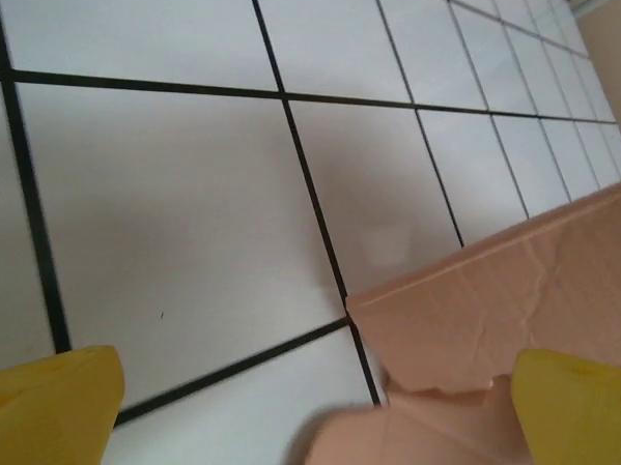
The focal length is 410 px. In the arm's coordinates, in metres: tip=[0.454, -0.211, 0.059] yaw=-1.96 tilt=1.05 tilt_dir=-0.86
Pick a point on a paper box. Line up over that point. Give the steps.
Paper box: at (556, 283)
Going straight down, the gripper lands at: (221, 376)
Offset right in the image ≈ 0.054 m
Offset up in the image ≈ 0.022 m
Image right, in the arm's axes = (cos(yaw), sin(yaw)) = (cos(-1.96), sin(-1.96)) = (-0.379, -0.925)
Image up, in the arm's axes = (-sin(yaw), cos(yaw)) = (0.925, -0.379)
Move = offset right × image right + offset up × image up = 0.054 × (-0.379, -0.925) + 0.022 × (0.925, -0.379) = (0.000, -0.058) m
Target = tip + move = (0.454, -0.211) + (0.000, -0.058) = (0.454, -0.269) m
Distance to move = √(0.000² + (-0.058)²) = 0.058 m
Already lined up (within 0.02 m)? 0.058 ≥ 0.02, so no
